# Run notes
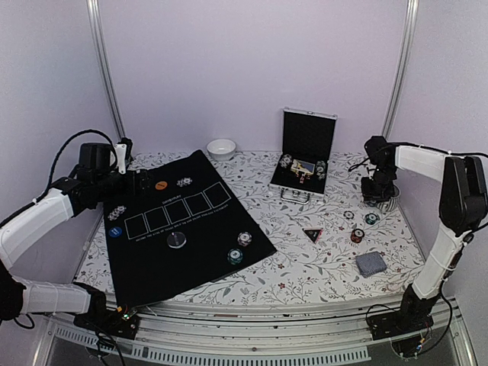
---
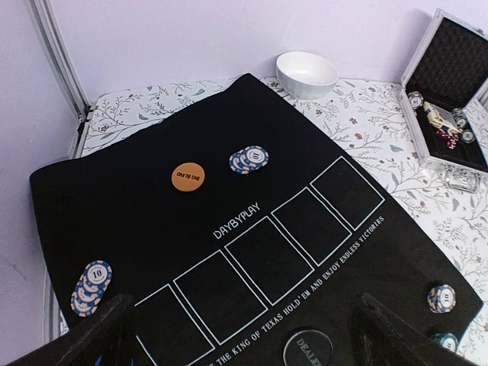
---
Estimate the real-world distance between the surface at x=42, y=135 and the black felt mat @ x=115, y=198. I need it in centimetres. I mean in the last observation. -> Approximately 19.1 centimeters.
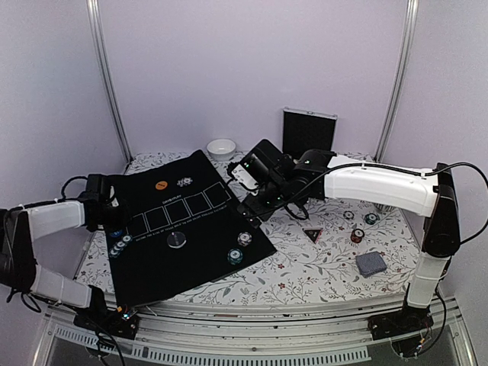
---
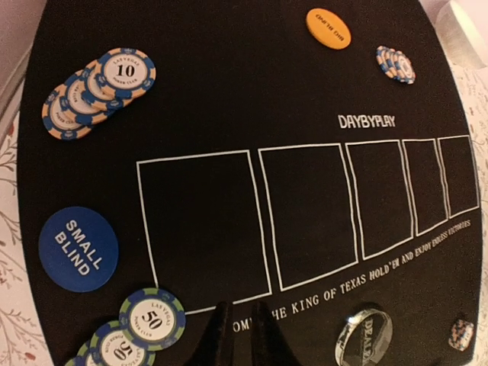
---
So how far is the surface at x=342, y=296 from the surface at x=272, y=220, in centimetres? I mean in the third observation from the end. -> They're about 13.6 centimeters apart.
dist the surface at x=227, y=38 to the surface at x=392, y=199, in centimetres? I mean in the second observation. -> Best guess: 39.4 centimeters.
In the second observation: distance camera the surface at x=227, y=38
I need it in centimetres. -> 42.8 centimeters.
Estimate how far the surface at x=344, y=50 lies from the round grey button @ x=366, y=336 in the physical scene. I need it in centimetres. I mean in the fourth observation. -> Close to 25.4 centimeters.
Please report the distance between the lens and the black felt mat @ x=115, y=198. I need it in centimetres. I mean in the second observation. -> About 34.4 centimeters from the camera.
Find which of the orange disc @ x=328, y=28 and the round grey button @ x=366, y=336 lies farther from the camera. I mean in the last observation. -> The orange disc.
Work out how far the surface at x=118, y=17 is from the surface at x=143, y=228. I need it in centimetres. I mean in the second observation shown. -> Around 35.3 centimeters.
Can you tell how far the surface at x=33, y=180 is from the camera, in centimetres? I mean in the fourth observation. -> About 12.1 centimeters.
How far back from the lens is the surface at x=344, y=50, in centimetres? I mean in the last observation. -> Maybe 21.1 centimeters.
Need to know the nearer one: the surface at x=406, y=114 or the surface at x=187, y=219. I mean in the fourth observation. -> The surface at x=187, y=219, it seems.
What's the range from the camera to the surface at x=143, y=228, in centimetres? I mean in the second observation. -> 32.4 centimeters or so.
